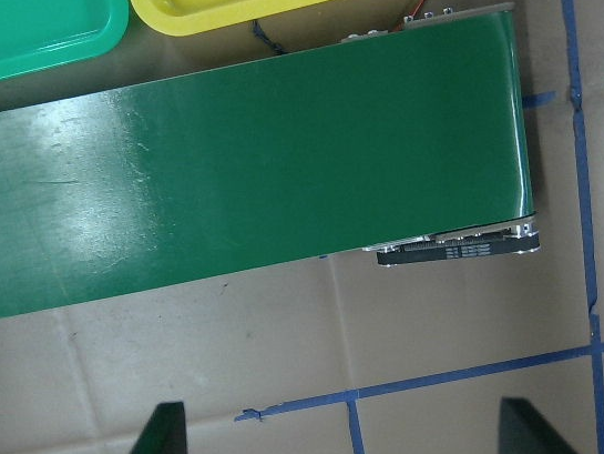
(1) Which of point (x=237, y=426) and point (x=43, y=58) is at the greater distance from the camera?
Solution: Point (x=237, y=426) is the farther one.
(2) Kindly provide the distance between point (x=164, y=260) and point (x=43, y=58). (Unit: inches)
Solution: Somewhere around 7.2 in.
(3) I'm trying to tell which is farther from the camera, point (x=226, y=148) or point (x=409, y=306).
Solution: Farther: point (x=409, y=306)
(4) Point (x=409, y=306) from point (x=237, y=426), distance, in inches?
Solution: Close to 7.9 in.
(5) please estimate depth for point (x=164, y=260)
(Unit: inches)
Solution: That's 15.2 in.
(6) i need the depth for point (x=343, y=284)
(Unit: inches)
Solution: Somewhere near 18.4 in.
(7) i need the depth for point (x=204, y=356)
(Unit: inches)
Solution: Close to 18.9 in.
